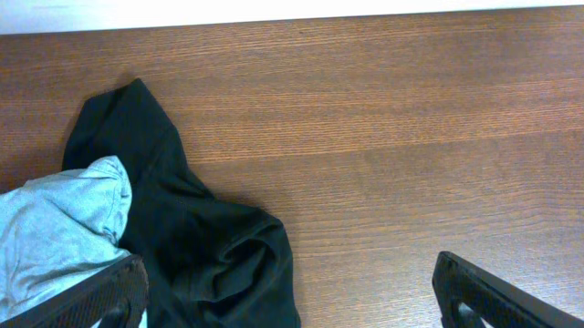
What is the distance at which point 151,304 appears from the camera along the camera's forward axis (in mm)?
265

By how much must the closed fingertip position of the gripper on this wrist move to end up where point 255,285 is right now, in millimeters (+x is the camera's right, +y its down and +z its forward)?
(-32, 72, 162)

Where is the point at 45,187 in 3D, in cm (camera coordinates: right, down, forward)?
(-20.6, 1.9, 24.4)

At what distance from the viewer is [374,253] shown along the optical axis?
303mm

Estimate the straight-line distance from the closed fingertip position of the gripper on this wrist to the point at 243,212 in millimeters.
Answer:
195

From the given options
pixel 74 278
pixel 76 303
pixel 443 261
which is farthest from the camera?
pixel 74 278

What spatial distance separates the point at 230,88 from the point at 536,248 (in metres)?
0.37

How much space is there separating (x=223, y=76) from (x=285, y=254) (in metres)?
0.19

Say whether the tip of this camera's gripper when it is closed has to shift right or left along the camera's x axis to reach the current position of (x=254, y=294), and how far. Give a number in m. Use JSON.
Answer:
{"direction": "left", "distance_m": 0.033}

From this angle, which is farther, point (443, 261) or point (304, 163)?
point (304, 163)

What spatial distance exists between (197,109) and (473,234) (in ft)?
1.04

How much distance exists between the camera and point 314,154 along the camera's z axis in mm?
309

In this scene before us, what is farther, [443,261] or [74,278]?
[74,278]

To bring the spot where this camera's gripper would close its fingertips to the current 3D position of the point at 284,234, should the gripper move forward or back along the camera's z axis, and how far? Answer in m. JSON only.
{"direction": "forward", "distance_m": 0.182}

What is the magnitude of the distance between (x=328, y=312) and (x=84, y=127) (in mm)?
300

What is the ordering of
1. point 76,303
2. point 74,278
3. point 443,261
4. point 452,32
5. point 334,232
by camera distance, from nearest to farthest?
1. point 76,303
2. point 443,261
3. point 74,278
4. point 334,232
5. point 452,32

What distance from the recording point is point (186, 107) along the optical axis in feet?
1.00

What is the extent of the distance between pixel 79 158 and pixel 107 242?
0.09 m

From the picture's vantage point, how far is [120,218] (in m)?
0.26

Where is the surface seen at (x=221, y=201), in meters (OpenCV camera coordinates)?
(-0.069, 0.036, 0.287)

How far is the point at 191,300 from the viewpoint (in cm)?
25.5

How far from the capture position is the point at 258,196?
30.1 centimetres

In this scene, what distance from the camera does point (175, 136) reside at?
0.935 ft

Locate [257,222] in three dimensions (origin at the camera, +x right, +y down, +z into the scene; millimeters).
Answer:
(-32, 53, 270)

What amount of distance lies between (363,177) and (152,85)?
9.39 inches

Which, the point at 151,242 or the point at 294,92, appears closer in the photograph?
the point at 151,242

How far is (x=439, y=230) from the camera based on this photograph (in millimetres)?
310
